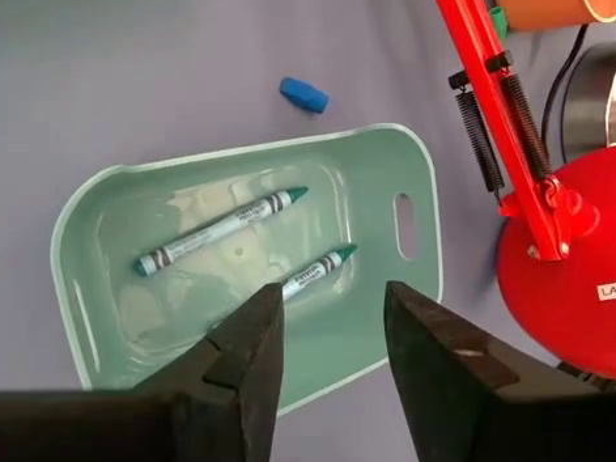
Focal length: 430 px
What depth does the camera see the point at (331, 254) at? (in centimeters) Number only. 24
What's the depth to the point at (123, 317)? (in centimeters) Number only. 19
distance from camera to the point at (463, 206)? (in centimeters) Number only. 30
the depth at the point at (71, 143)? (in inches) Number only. 7
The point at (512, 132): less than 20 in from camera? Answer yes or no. yes
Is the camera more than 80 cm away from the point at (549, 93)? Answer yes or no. no
